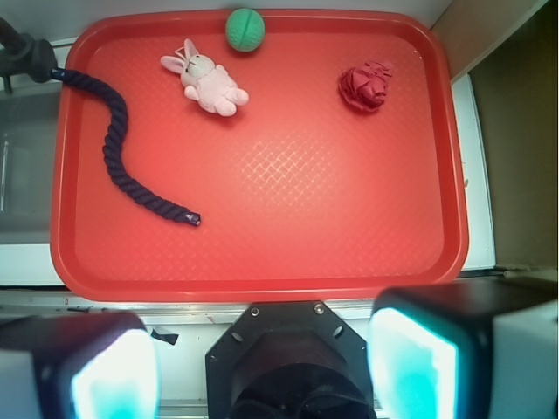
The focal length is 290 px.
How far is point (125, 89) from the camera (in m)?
0.289
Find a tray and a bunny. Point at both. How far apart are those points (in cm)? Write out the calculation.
Tray: pixel (263, 263), depth: about 28.0 cm
Bunny: pixel (210, 83), depth: about 26.5 cm
Difference in the image plane: about 17.6 cm
Depth difference = 28.0 - 26.5 = 1.5 cm
Straight-line distance = sqrt(difference in the image plane^2 + depth difference^2) = sqrt(17.6^2 + 1.5^2) = 17.7 cm
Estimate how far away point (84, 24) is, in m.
0.286
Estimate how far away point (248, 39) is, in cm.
27.7
